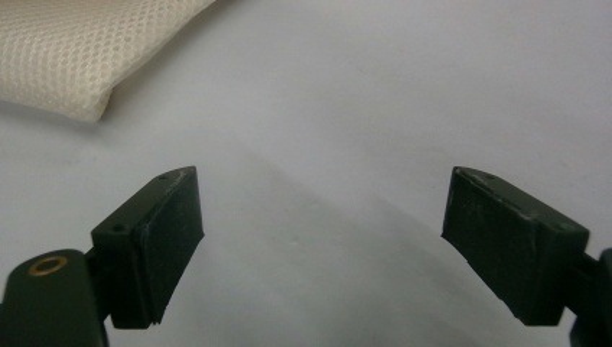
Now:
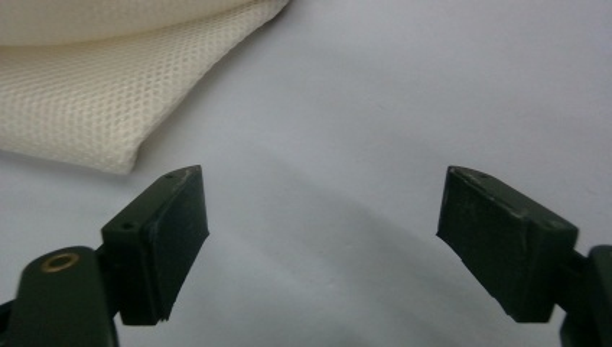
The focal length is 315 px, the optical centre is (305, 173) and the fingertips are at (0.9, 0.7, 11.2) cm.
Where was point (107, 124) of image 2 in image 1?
[72, 66]
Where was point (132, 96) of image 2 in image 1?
[101, 40]
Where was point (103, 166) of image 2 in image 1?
[67, 111]
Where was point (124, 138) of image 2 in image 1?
[90, 81]
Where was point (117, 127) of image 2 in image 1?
[83, 71]
